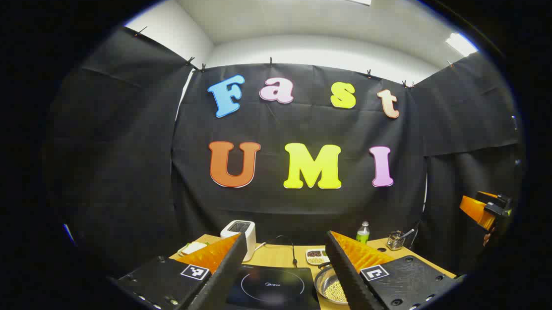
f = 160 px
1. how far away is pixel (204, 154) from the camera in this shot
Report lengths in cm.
roughly 92 centimeters
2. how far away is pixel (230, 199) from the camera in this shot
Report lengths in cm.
roughly 87 centimeters
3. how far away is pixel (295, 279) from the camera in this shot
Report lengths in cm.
roughly 36 centimeters
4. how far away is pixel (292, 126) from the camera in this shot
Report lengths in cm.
roughly 96 centimeters
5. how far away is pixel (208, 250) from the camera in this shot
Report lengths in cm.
roughly 10 centimeters
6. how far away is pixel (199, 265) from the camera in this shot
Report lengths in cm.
roughly 7 centimeters
